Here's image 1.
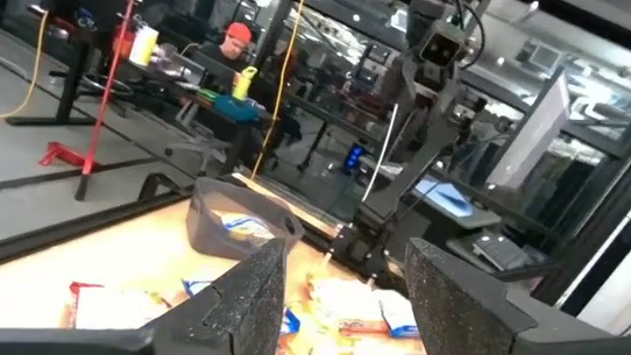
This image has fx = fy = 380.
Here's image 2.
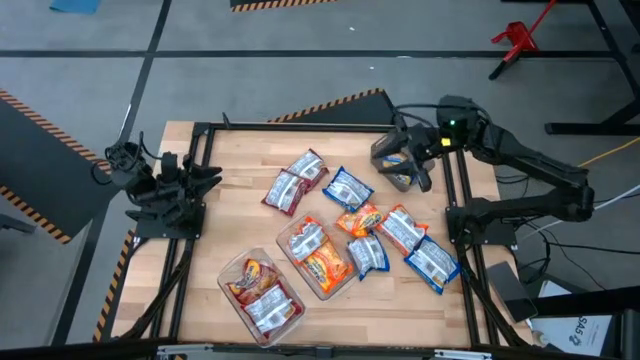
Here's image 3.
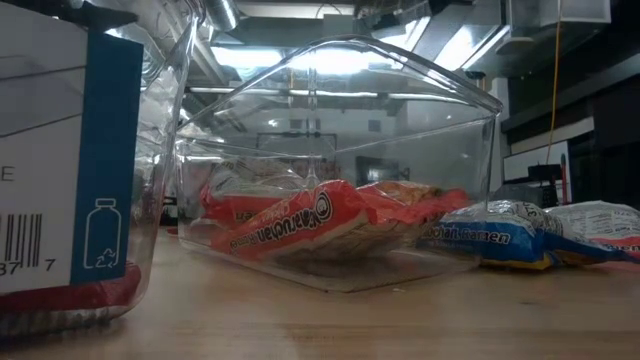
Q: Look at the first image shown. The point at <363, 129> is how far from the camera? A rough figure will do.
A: Roughly 3.5 m.
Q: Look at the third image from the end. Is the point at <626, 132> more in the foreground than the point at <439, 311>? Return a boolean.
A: False
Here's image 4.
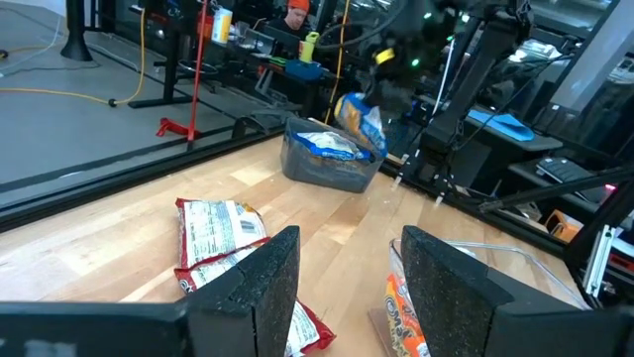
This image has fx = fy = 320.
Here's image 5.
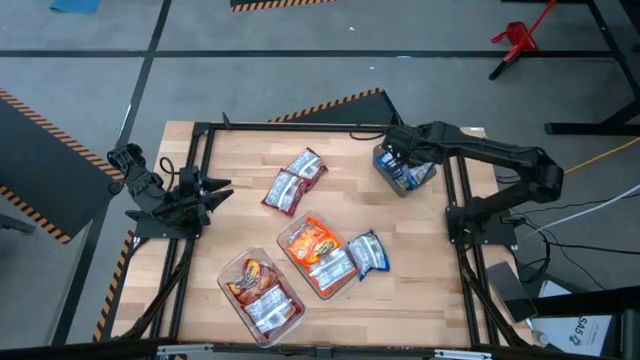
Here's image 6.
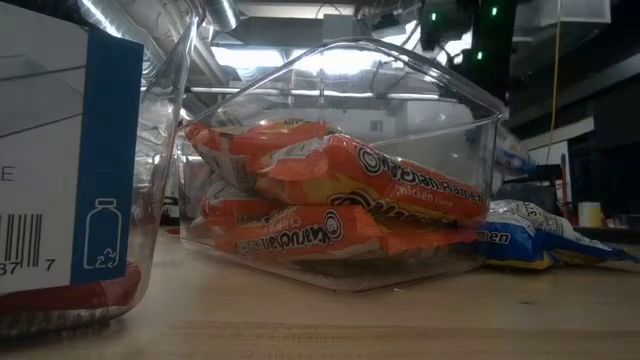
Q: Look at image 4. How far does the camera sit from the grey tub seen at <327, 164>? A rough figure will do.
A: I'd say 0.6 m.
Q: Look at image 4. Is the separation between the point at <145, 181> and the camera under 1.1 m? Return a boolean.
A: True
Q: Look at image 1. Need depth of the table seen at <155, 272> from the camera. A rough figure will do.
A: Approximately 0.5 m.
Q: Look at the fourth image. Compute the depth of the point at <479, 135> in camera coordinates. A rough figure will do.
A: Around 1.1 m.
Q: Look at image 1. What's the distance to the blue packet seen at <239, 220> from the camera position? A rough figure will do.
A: Its depth is about 0.7 m.
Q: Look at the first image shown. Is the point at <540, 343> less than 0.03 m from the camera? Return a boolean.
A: False
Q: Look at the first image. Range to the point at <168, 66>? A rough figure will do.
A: It's 2.2 m away.
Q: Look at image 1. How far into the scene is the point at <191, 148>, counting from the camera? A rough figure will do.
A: Its depth is about 3.0 m.
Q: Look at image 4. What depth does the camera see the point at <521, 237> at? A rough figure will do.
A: Roughly 0.7 m.
